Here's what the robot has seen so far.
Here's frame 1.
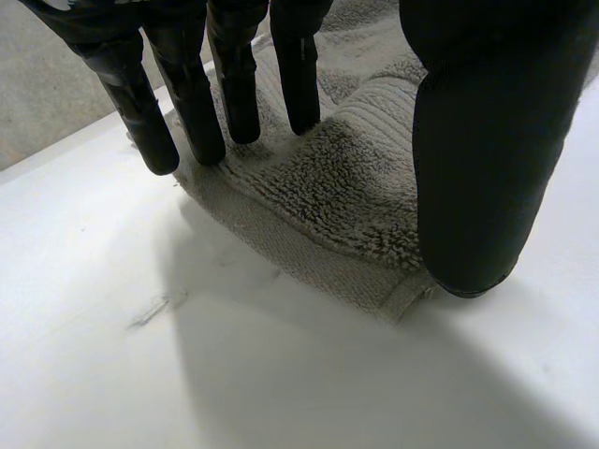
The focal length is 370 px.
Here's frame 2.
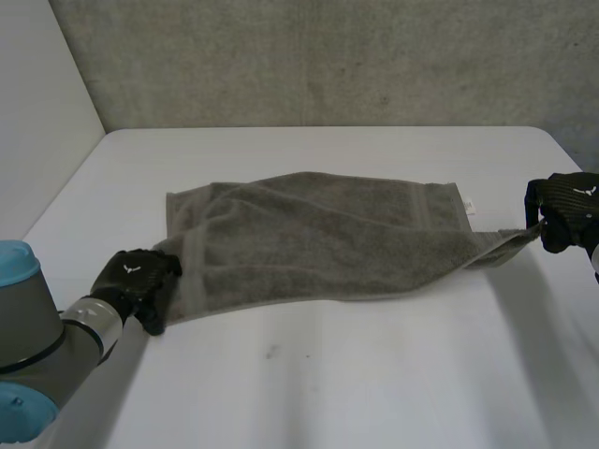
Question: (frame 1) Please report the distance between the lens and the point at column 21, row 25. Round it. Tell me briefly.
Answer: About 0.52 meters.

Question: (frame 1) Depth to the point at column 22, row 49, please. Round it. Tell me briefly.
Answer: 0.53 meters from the camera.

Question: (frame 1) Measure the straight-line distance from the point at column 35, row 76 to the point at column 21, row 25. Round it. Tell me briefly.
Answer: Somewhere around 0.07 meters.

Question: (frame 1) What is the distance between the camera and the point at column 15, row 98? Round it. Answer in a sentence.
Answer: That's 0.55 meters.

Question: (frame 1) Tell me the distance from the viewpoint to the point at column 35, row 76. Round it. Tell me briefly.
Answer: Around 0.55 meters.

